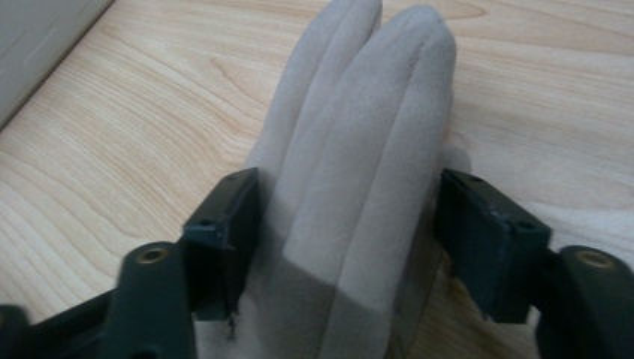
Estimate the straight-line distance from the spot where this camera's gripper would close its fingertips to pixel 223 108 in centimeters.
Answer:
8.5

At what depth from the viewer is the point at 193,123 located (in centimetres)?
16.4

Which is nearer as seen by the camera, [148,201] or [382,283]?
[382,283]

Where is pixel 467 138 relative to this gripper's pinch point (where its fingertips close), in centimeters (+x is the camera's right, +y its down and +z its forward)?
(4.6, -2.1, 0.6)

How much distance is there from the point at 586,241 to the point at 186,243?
11.0 centimetres

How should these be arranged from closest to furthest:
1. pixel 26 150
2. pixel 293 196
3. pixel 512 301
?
pixel 512 301 < pixel 293 196 < pixel 26 150

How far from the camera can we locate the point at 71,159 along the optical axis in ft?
0.597

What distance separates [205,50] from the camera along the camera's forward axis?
0.184 meters

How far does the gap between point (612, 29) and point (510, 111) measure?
4.8cm

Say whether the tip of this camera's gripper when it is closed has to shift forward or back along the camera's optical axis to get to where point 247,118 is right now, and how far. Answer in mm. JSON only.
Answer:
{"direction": "forward", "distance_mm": 41}

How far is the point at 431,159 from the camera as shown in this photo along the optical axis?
76mm

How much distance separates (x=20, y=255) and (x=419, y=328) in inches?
7.60

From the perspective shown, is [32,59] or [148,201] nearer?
[148,201]

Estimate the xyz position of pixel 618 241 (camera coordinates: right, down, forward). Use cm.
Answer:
(8.6, 1.8, 9.3)

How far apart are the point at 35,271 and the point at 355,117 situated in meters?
0.175

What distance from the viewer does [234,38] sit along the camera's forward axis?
18.1 centimetres

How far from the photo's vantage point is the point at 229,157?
0.148 meters

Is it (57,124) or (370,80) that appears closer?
(370,80)

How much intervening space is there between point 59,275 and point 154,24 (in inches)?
6.26

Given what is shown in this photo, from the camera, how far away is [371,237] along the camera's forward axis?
0.076m

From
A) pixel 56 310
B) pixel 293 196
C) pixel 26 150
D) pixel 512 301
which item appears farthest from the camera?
pixel 26 150

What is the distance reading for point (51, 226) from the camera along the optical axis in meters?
0.165

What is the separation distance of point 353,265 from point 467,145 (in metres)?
0.069

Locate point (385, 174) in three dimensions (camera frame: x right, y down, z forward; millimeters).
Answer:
(16, -1, 77)

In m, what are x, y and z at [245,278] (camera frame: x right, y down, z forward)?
(-0.018, 0.026, 0.083)

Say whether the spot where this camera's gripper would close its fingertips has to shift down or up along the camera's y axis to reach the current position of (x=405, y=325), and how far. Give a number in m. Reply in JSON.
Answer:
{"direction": "down", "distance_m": 0.032}

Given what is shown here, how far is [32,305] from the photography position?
14.8 cm
